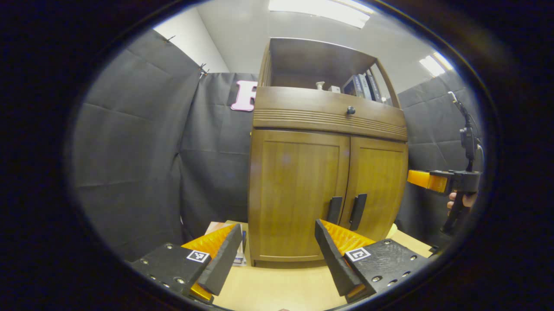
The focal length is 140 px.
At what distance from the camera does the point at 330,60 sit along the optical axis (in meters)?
0.46

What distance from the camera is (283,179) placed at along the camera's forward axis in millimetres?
314

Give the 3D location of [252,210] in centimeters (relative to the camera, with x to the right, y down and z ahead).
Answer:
(-5.9, 14.7, 31.5)

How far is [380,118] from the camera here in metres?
0.30

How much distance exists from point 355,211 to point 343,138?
224mm

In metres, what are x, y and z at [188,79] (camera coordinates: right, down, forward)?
(-0.610, -0.624, 0.670)

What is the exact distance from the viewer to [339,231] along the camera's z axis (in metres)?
0.10

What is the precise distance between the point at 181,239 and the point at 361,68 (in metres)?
1.54

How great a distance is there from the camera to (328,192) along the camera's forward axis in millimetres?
317

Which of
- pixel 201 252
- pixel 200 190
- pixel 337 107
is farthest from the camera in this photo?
pixel 200 190

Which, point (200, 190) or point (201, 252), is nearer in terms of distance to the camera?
point (201, 252)

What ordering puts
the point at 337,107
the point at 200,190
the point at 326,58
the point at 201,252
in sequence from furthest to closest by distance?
the point at 200,190
the point at 326,58
the point at 337,107
the point at 201,252

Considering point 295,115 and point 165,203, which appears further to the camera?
point 165,203

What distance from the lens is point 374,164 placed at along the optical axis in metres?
0.31

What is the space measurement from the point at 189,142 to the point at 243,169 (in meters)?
0.41

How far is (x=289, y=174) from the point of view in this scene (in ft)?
1.03

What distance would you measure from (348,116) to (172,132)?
86.1 cm

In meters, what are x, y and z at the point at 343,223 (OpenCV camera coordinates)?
(0.190, 0.210, 0.318)

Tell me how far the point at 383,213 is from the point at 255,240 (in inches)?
16.28

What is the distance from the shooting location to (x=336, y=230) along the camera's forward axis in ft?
0.35

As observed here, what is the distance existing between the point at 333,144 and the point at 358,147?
0.07 m

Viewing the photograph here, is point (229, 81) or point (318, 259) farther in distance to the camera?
point (229, 81)

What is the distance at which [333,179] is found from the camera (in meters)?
0.32
